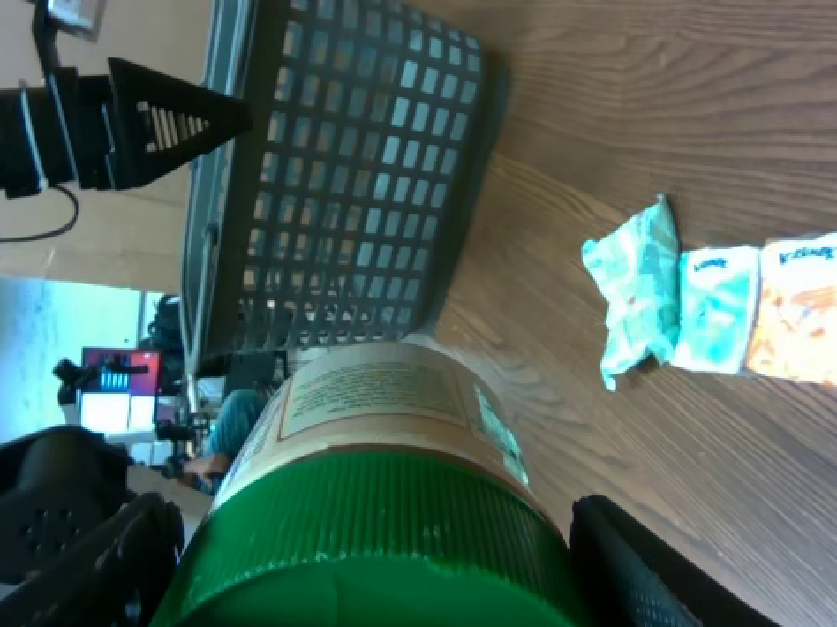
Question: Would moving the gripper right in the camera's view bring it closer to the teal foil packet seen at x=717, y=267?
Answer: yes

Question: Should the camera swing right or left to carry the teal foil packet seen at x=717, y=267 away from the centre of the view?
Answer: left

